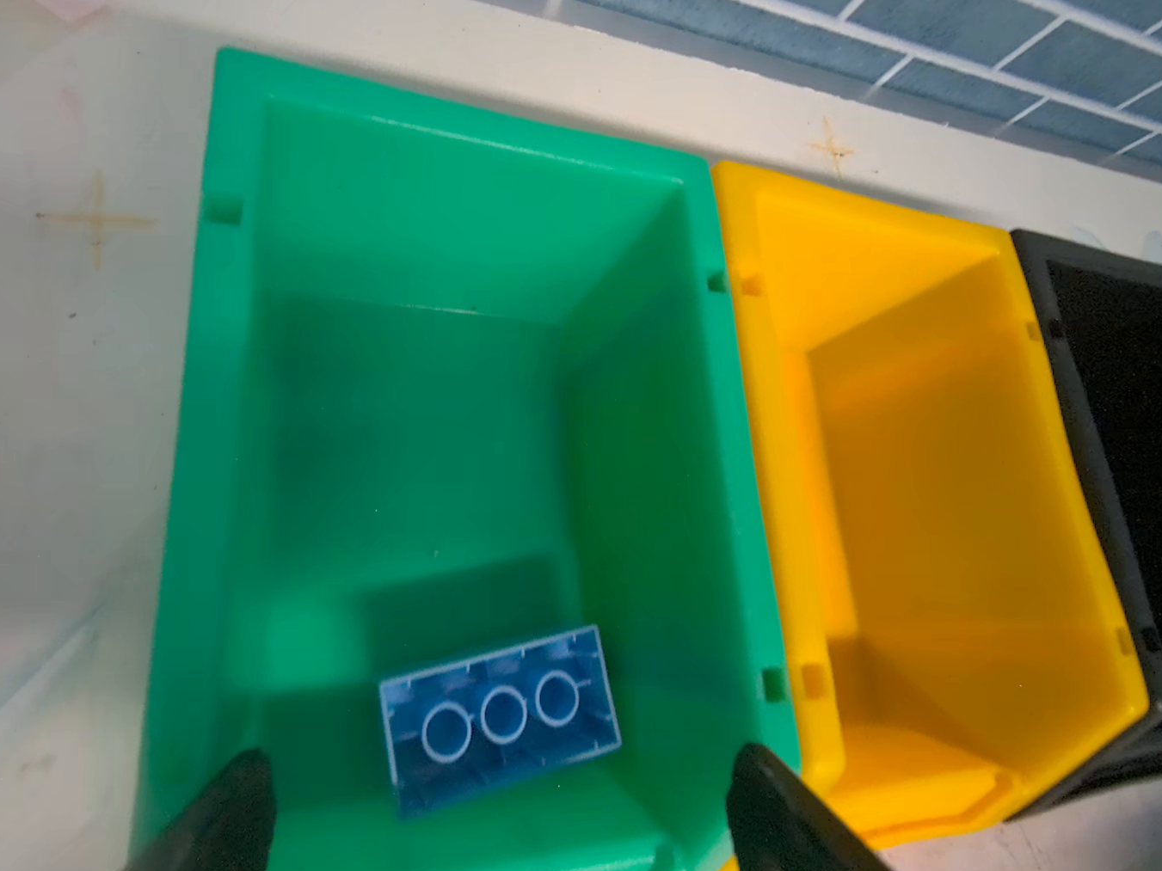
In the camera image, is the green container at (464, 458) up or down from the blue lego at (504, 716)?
up
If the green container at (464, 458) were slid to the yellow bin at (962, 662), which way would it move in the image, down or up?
down
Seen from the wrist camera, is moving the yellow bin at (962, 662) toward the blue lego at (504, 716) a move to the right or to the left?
left
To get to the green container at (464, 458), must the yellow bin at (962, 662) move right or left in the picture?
left
